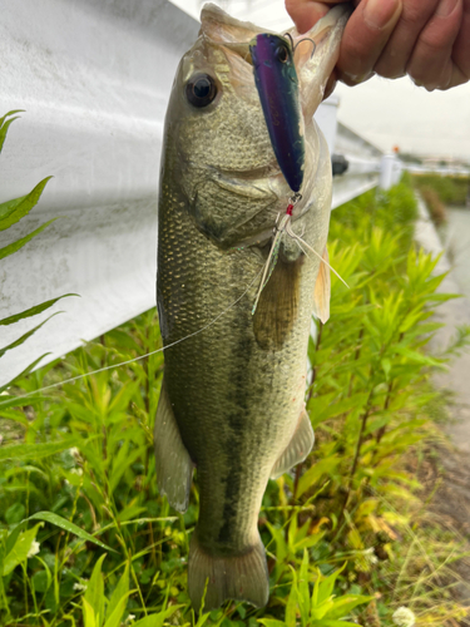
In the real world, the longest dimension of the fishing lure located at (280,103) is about 75 mm.
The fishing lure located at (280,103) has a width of 17 mm.
